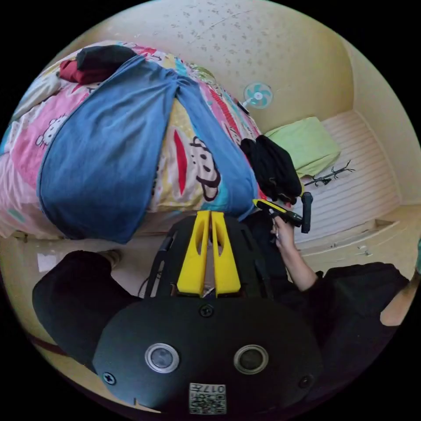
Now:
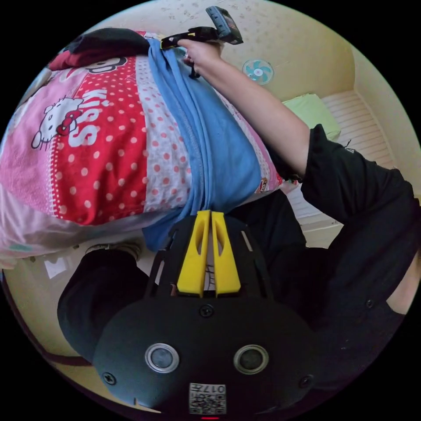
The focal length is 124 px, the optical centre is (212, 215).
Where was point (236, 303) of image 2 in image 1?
on the gripper
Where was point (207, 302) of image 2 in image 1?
on the gripper
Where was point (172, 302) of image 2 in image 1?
on the gripper
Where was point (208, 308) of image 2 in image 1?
on the gripper
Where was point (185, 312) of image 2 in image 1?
on the gripper
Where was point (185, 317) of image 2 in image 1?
on the gripper
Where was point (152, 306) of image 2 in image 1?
on the gripper
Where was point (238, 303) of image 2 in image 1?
on the gripper
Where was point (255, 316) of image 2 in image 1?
on the gripper
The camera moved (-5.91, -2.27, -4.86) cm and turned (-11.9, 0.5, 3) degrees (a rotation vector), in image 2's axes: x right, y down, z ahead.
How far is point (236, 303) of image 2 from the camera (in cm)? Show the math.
Match in image 1: it moves with the camera, so can't triangulate
Depth by eye: about 4.8 cm
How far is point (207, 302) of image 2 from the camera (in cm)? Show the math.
Match in image 1: it moves with the camera, so can't triangulate
Depth by eye: about 4.9 cm
